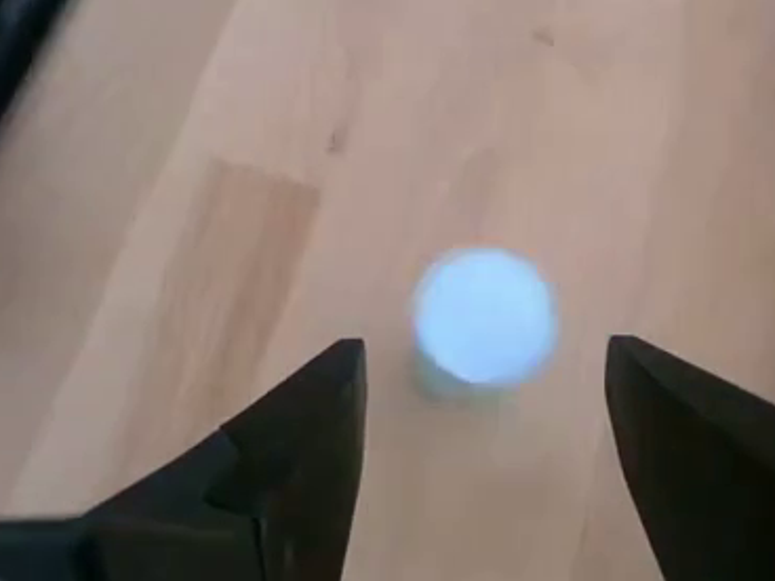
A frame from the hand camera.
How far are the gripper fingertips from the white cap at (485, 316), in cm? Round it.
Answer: 2cm
